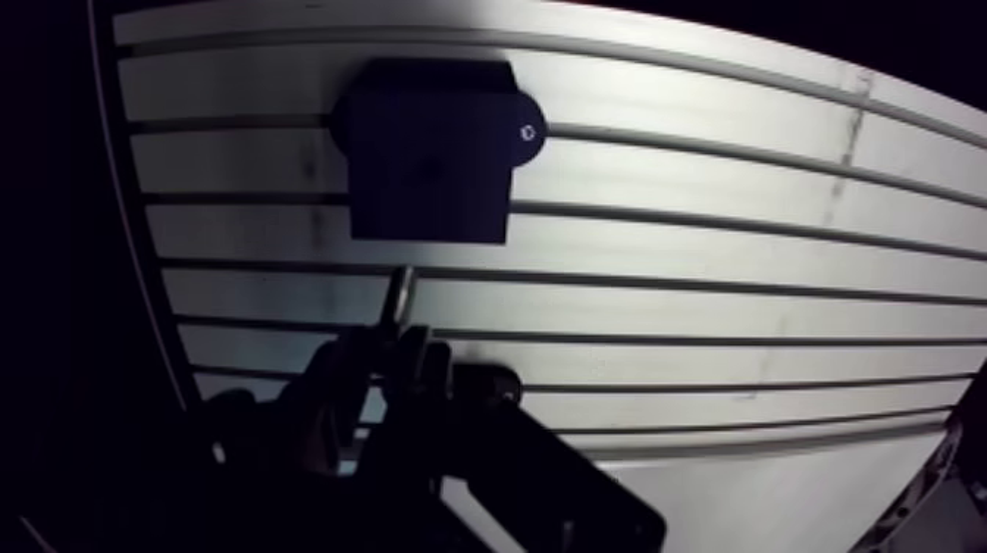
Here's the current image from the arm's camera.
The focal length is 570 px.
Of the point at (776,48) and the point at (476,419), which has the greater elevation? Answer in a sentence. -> The one that's higher is the point at (476,419).
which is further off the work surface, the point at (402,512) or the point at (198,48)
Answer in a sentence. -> Of the point at (402,512) and the point at (198,48), the point at (402,512) is higher.
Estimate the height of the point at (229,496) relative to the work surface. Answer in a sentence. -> Measured up from the work surface, the point at (229,496) is at 251 mm.
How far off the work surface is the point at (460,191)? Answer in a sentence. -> The point at (460,191) is 70 mm above the work surface.
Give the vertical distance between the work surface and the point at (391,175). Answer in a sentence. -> The point at (391,175) is 70 mm above the work surface.
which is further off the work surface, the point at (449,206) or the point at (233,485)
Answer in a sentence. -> The one that's higher is the point at (233,485).
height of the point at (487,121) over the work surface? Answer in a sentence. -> Relative to the work surface, the height of the point at (487,121) is 70 mm.
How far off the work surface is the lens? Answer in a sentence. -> The camera is 303 mm above the work surface.
